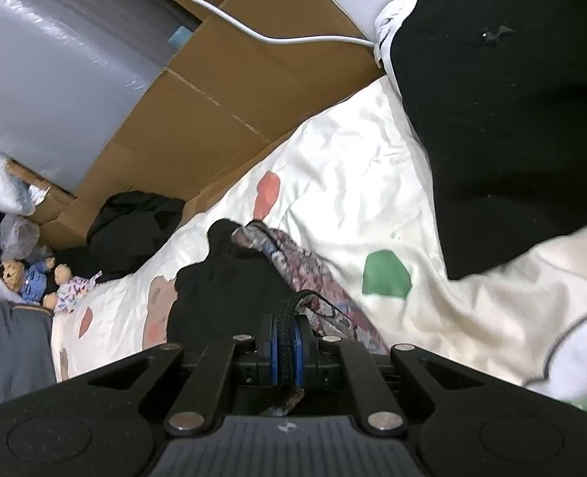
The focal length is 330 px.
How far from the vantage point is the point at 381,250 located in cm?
27.8

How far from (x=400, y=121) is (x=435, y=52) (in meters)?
0.10

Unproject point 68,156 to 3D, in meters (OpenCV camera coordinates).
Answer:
(-0.528, -0.196, 0.652)

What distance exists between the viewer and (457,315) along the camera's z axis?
20.4 centimetres

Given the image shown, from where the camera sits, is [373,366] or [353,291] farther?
[353,291]

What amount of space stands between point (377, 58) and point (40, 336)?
98.9 cm

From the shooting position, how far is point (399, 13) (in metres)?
0.30

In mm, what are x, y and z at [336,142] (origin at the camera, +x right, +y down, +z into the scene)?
(49, -109, 371)

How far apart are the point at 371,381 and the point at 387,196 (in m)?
0.26

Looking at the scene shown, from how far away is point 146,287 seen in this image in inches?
23.95

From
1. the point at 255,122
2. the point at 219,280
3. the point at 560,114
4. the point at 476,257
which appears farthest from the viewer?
the point at 255,122

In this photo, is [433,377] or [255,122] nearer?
[433,377]

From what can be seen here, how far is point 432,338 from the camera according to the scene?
0.21 metres

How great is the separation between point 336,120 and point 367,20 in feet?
0.46

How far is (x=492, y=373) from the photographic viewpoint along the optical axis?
17.4cm

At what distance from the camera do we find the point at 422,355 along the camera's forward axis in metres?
0.08

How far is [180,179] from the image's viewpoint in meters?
0.64

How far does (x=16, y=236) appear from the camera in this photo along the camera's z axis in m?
0.69

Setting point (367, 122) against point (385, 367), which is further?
point (367, 122)

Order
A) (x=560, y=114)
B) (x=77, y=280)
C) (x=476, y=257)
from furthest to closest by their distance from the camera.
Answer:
(x=77, y=280) → (x=476, y=257) → (x=560, y=114)

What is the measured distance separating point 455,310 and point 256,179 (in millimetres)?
342

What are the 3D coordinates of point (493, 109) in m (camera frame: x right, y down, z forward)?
(0.134, -0.087, 0.186)

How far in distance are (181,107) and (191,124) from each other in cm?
3.8
